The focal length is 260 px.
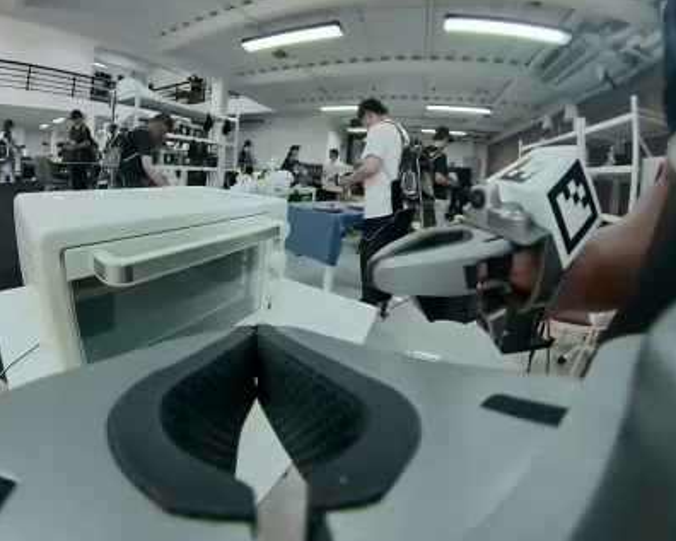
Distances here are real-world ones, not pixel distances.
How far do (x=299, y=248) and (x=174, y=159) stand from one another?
2.328 meters

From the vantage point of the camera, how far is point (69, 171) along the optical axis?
1.855m

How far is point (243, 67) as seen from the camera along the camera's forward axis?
3.157 meters

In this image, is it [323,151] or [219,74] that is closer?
[219,74]

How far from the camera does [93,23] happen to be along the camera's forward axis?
1.086 meters

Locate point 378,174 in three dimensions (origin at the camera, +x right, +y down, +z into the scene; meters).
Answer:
(0.283, -0.609, 1.651)

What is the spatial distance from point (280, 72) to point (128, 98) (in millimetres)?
2630

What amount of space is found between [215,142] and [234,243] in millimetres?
3867

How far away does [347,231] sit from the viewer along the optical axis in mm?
1924

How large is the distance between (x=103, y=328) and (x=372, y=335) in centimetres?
184.5

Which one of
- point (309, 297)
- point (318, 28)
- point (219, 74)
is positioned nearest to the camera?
point (309, 297)

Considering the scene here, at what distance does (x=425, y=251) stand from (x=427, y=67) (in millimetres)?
4390

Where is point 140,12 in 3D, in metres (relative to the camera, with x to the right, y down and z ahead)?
(-1.982, -2.801, 1.325)

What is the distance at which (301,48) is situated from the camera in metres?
2.734

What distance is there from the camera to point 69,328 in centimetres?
16.7

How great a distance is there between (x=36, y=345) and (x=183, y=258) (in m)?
0.394

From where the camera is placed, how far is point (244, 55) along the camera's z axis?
275.7 centimetres

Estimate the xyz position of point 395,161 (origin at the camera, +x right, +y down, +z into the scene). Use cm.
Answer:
(39.7, -68.1, 160.9)

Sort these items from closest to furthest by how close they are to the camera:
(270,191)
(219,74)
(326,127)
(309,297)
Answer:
(270,191) < (309,297) < (219,74) < (326,127)

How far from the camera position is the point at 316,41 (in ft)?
8.459

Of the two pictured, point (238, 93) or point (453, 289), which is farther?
point (238, 93)

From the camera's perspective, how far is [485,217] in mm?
222
